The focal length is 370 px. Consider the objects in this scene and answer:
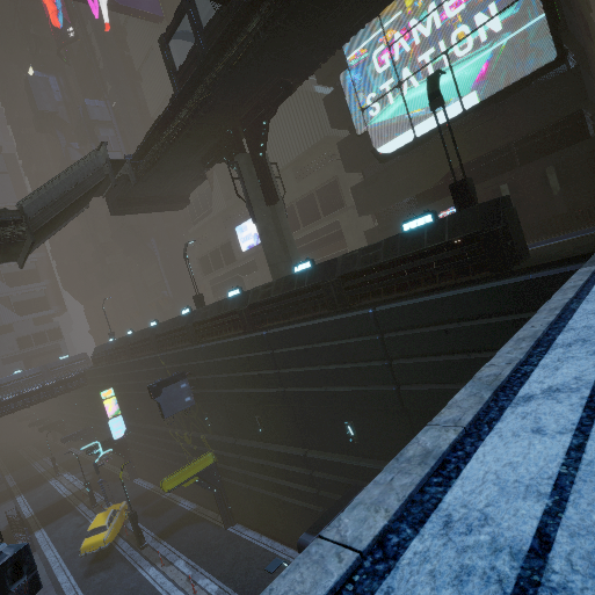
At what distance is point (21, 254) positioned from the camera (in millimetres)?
20609

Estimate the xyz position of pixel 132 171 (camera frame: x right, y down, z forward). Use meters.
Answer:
(-10.23, -7.80, 22.54)

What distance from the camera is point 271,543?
2079 centimetres

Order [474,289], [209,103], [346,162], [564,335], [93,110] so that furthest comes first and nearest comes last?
[93,110]
[346,162]
[209,103]
[474,289]
[564,335]

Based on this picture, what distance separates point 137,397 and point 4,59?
89811mm

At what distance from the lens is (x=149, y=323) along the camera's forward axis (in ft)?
203

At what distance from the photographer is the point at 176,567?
20954 mm

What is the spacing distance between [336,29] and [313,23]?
1358 millimetres

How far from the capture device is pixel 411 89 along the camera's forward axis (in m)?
20.6

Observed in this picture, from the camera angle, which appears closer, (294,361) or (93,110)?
(294,361)

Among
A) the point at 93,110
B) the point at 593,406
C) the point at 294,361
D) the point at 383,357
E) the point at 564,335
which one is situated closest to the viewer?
the point at 593,406

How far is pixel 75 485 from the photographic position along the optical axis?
39.6 metres

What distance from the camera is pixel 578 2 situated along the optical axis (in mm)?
21645

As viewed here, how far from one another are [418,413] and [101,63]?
209 feet

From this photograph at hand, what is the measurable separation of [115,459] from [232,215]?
31.8m

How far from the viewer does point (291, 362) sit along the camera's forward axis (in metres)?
16.3

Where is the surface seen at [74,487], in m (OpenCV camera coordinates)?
(-24.58, 20.99, 38.85)

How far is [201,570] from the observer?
66.1ft

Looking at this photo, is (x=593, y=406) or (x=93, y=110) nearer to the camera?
(x=593, y=406)

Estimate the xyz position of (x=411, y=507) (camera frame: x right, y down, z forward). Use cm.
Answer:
(59, 110, 196)

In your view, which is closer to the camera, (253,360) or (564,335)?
(564,335)

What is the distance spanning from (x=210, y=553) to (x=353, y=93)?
28.9m

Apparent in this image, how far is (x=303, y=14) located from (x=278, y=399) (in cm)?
1593
